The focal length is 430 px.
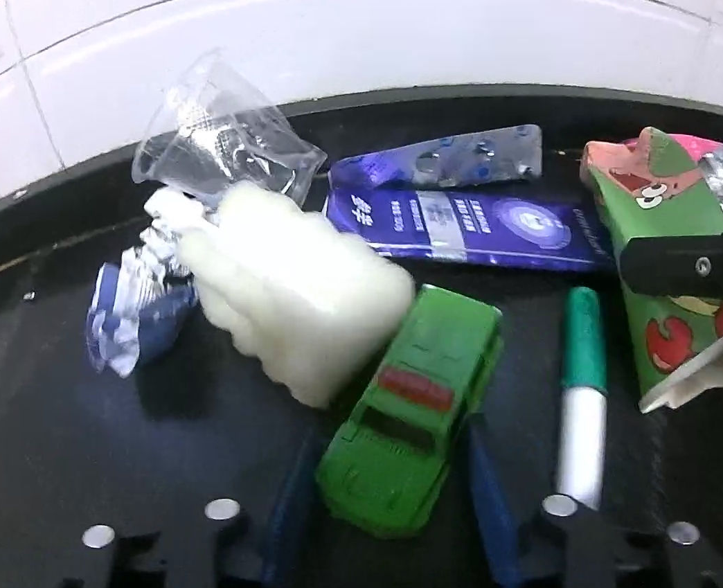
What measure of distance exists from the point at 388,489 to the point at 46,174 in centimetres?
25.2

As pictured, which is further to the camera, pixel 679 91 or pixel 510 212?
pixel 679 91

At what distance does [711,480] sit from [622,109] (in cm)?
22.9

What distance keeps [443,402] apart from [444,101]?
6.59 inches

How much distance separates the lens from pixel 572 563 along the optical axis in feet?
0.174

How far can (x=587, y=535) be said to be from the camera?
0.059 m

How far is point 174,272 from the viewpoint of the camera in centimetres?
14.3

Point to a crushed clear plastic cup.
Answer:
(226, 147)

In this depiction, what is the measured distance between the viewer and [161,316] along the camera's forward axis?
133 mm

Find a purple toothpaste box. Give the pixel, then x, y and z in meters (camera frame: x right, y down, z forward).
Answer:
(475,226), at (0.045, -0.027, 0.166)

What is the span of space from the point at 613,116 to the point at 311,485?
0.897ft

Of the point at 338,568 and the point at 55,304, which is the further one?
the point at 55,304

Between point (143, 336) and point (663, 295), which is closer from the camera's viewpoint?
point (663, 295)

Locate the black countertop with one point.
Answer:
(4, 427)

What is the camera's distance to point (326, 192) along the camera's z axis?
0.686ft

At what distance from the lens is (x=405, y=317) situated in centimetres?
12.7

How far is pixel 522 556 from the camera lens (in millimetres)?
61

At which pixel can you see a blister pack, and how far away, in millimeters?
(454, 161), 189 millimeters

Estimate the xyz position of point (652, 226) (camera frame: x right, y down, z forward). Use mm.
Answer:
(111, -28, 135)

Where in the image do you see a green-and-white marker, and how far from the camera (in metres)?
(582, 393), 0.119 metres

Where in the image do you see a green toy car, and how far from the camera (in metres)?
[409, 410], 0.108 metres

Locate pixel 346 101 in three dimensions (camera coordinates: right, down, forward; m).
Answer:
(-0.009, -0.101, 0.207)

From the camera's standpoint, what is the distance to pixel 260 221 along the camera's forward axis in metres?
0.145
